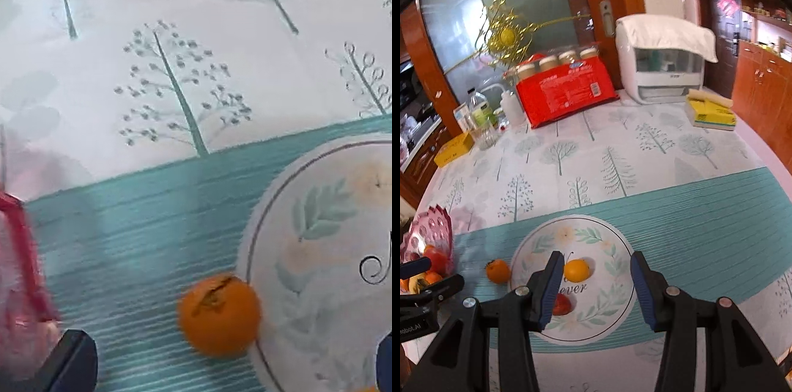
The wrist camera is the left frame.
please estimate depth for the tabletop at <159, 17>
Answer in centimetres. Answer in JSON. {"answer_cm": 32.1}
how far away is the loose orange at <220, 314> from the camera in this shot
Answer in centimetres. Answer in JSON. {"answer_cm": 20.0}
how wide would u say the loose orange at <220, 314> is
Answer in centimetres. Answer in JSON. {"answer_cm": 3.9}
